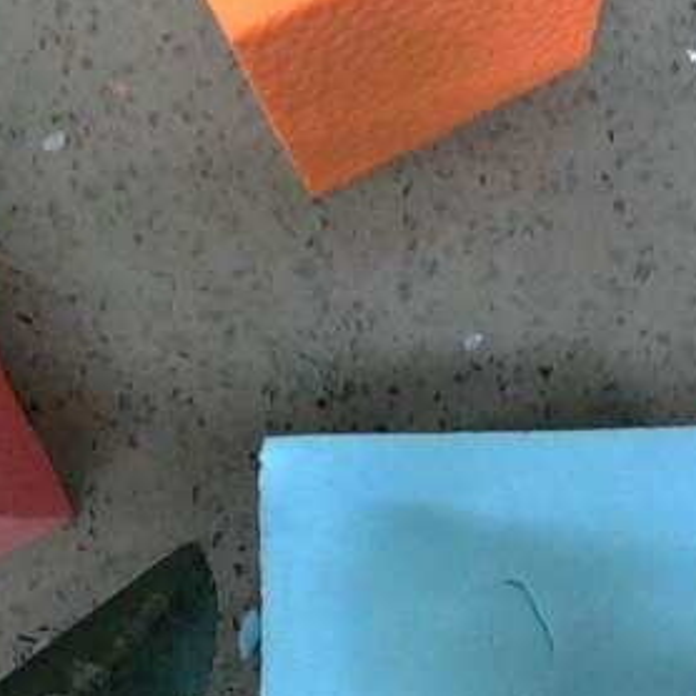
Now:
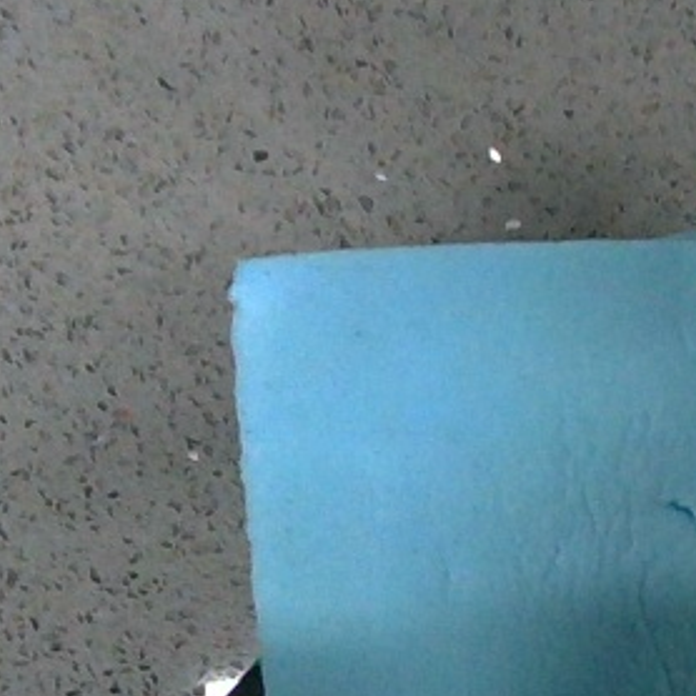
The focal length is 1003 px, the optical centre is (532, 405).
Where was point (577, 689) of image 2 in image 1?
moved
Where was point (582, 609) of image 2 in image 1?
moved
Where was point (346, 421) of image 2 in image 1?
moved
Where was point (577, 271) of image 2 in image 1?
moved
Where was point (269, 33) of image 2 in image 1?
out of view
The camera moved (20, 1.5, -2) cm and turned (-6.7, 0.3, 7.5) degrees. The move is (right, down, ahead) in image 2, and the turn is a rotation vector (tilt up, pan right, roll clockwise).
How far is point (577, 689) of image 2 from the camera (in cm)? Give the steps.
In image 1: it moved, so can't triangulate
Depth by eye ≈ 6.7 cm
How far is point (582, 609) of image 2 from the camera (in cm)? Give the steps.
In image 1: it moved, so can't triangulate
Depth by eye ≈ 6.7 cm
